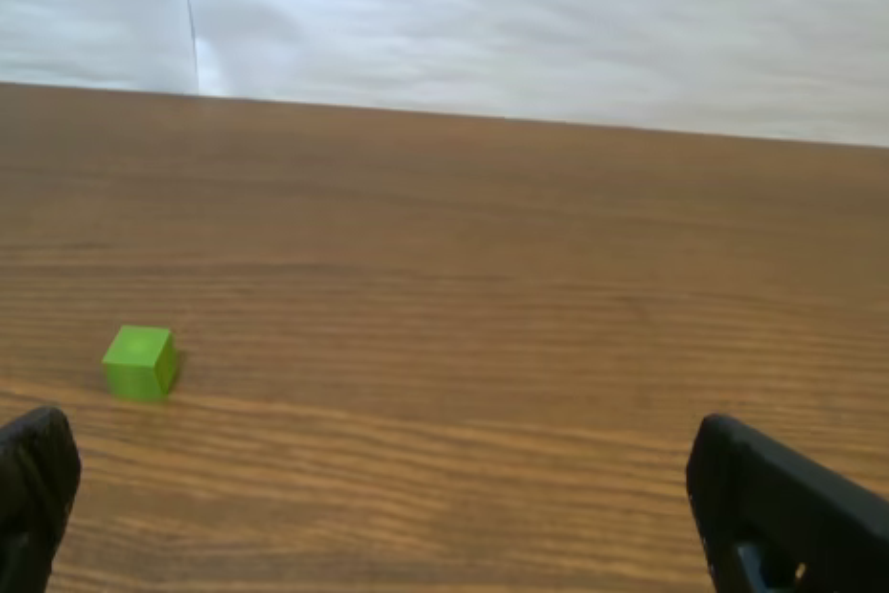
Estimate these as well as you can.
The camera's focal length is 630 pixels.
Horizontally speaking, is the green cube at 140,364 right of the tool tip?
no
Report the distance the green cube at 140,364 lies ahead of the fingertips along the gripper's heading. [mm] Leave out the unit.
172
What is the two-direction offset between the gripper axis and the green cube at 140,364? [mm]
122 to the left, 121 down
